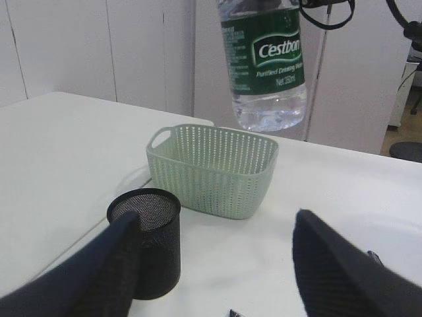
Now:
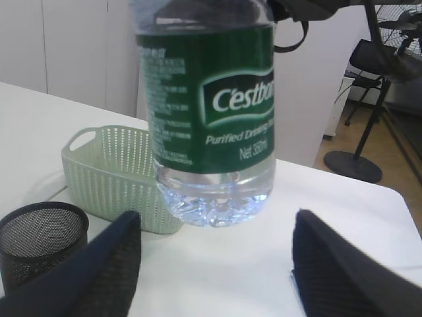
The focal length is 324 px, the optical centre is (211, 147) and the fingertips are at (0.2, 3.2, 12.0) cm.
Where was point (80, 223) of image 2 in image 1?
[173, 205]
